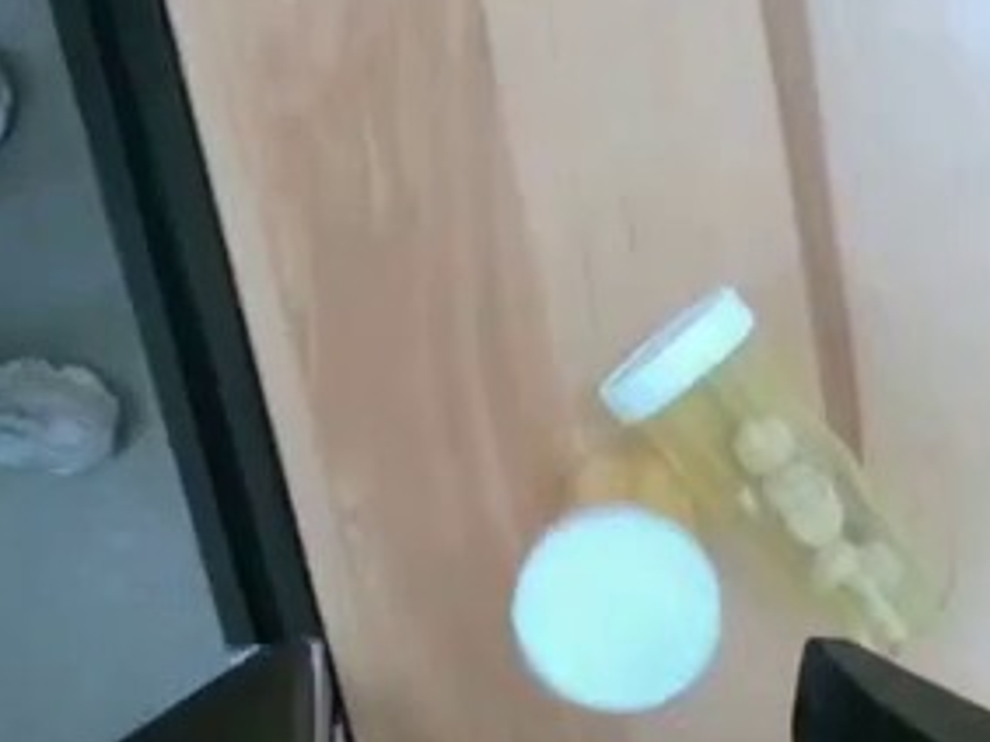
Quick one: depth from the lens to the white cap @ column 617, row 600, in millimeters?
Approximately 144 millimeters.
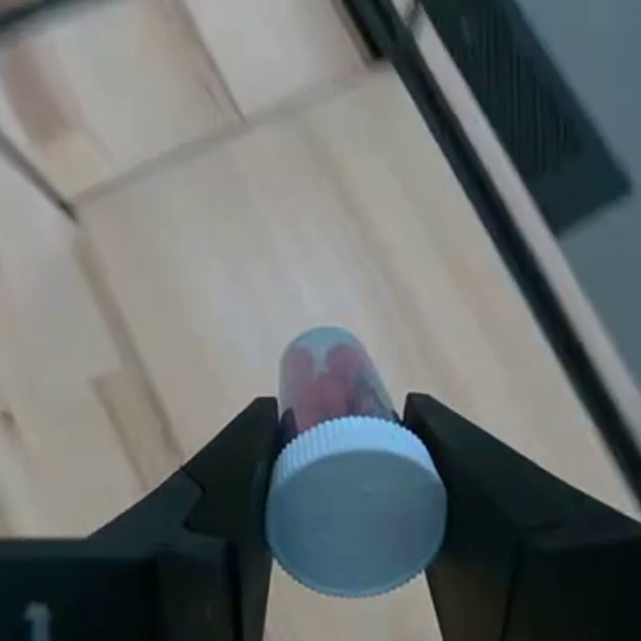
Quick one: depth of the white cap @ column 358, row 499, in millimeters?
Approximately 81 millimeters.
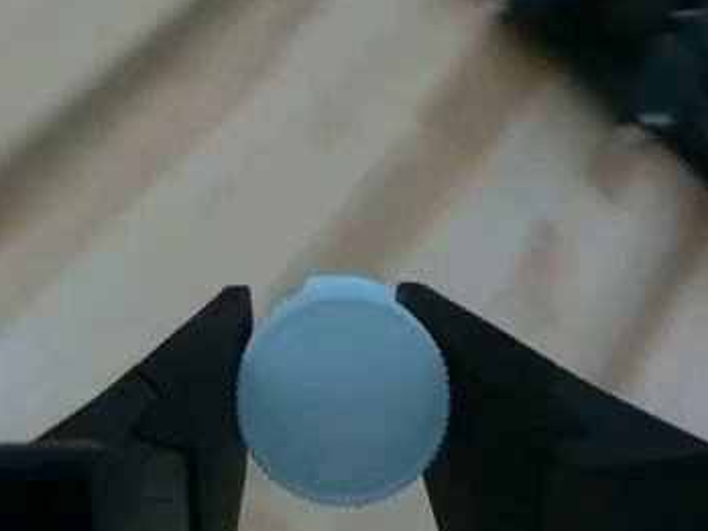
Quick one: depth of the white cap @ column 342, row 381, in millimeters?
Approximately 78 millimeters.
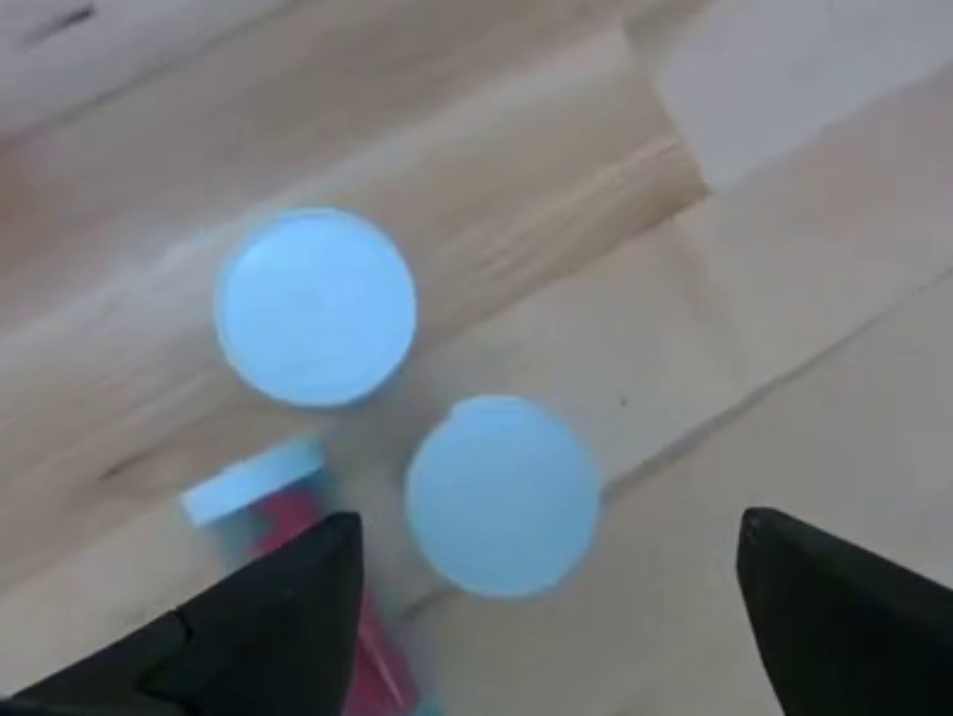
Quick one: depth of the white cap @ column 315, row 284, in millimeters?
Approximately 100 millimeters.
